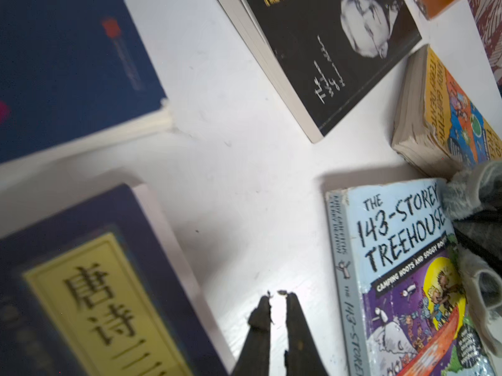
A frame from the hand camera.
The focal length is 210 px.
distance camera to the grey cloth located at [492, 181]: 8.0in
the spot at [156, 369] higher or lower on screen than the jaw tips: lower
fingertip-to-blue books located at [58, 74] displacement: 3.6in left / 3.4in up / 1.4in forward
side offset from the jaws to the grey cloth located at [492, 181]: 8.1in right
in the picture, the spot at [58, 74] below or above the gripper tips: above
